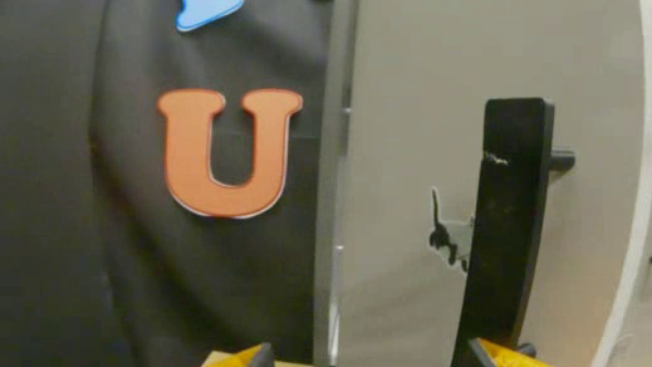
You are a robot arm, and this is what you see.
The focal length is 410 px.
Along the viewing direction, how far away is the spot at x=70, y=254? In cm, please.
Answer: 73.4 cm.
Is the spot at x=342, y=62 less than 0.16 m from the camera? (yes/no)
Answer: No.
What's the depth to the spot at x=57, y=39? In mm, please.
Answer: 658 mm.
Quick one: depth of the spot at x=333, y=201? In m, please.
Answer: 0.349 m.
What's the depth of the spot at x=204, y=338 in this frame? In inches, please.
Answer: 36.6 in.
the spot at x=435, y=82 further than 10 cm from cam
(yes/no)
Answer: Yes.
